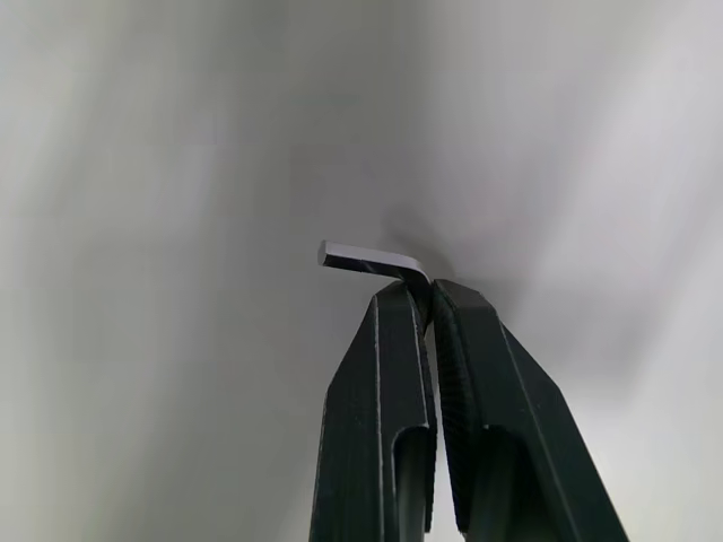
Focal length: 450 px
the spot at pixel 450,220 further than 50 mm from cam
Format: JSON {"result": true}
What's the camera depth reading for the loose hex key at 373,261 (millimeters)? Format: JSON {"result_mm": 93}
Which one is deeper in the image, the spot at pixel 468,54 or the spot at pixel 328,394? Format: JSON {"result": "spot at pixel 468,54"}
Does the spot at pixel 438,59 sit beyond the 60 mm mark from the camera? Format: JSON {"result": true}
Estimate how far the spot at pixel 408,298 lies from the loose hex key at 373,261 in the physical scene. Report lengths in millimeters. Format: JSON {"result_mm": 12}
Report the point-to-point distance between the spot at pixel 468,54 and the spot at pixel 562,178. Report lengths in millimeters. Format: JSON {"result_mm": 32}
